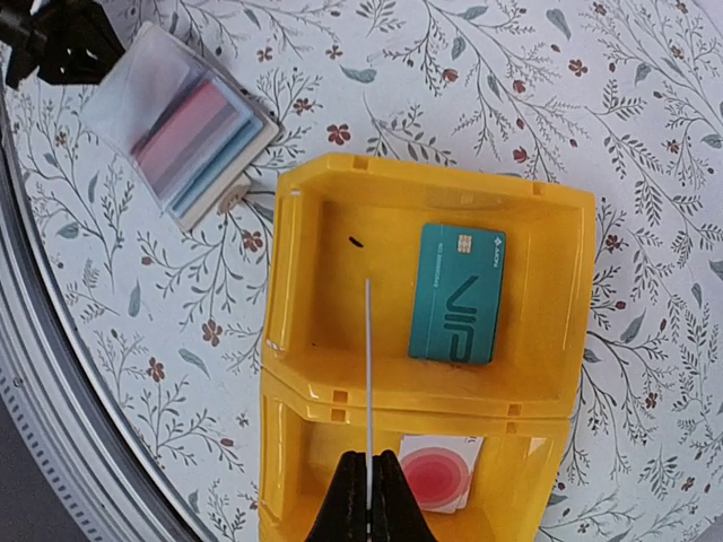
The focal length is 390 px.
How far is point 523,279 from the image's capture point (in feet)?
0.811

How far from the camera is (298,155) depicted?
0.260m

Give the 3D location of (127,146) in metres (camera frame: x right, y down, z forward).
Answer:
(-0.189, -0.098, 0.257)

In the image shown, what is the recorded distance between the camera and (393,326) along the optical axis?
0.831 ft

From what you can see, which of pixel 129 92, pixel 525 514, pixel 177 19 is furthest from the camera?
pixel 177 19

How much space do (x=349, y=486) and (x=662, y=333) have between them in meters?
0.299

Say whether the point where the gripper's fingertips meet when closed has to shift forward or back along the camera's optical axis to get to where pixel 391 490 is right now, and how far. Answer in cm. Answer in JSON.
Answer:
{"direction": "back", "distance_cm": 2.1}

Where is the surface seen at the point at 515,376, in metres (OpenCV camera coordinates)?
(0.092, 0.065, 0.215)

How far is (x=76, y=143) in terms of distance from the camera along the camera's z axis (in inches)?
10.69

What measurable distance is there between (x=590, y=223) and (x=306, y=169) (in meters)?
0.153

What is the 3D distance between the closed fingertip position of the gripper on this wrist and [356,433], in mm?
171

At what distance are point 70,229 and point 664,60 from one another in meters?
0.559

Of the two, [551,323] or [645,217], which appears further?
[645,217]

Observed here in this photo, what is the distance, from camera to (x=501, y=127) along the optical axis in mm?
252

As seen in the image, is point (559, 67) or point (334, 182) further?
point (559, 67)

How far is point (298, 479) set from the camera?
24.4 centimetres

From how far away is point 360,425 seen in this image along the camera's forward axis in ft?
0.587

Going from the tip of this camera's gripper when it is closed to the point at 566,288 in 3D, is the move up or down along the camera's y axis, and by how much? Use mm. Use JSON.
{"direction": "up", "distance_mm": 42}

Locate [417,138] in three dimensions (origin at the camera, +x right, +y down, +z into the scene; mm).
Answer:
(37, -90, 255)

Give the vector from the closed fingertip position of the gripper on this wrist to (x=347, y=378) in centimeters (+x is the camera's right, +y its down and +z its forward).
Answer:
(-1.0, 0.5, 10.2)

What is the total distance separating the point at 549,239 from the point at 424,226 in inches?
3.10

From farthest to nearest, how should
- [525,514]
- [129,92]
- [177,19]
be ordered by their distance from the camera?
[177,19] → [129,92] → [525,514]

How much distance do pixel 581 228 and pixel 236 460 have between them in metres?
0.284

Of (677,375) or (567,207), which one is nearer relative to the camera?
(567,207)

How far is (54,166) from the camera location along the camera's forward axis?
10.76 inches

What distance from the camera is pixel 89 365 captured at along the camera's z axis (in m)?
0.271

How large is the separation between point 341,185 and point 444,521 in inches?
9.33
